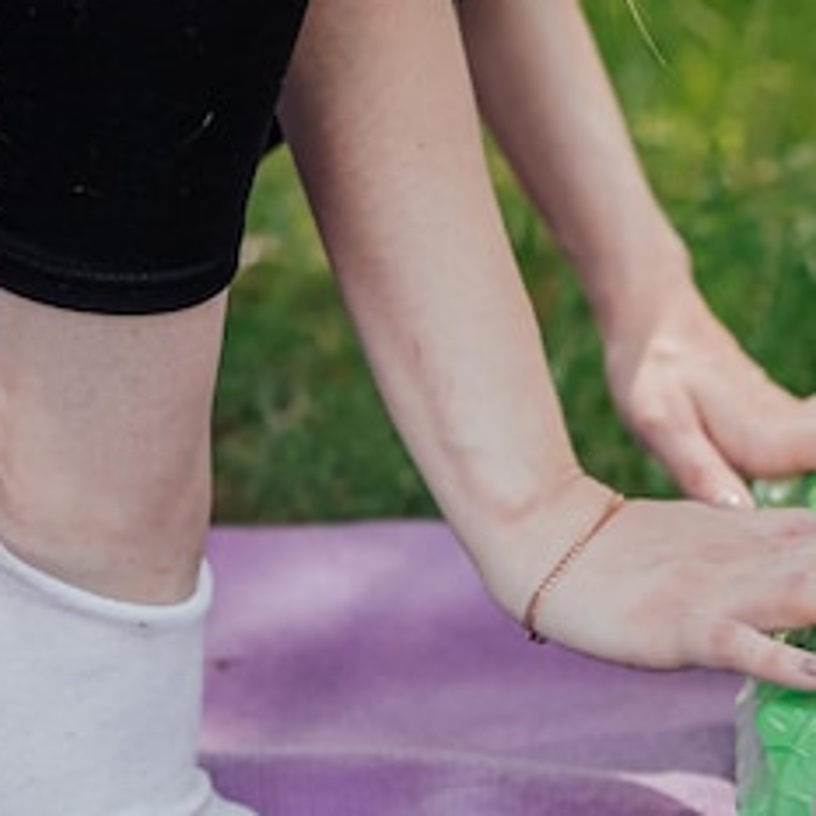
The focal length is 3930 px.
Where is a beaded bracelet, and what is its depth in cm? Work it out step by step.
Pixel: (565, 562)
Opposite edges: (523, 632), (618, 492)
Size in the image = √((618 - 523)² + (632 - 492)²) = 169 px
Real size ≈ 6.1 cm
Depth = focal length · real size / size in the image = 3930 · 6.1 / 169 = 141.9 cm
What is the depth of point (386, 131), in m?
1.386
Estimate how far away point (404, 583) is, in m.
1.689
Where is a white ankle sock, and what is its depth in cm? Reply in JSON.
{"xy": [78, 719], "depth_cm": 136.3}
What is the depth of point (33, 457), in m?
1.339
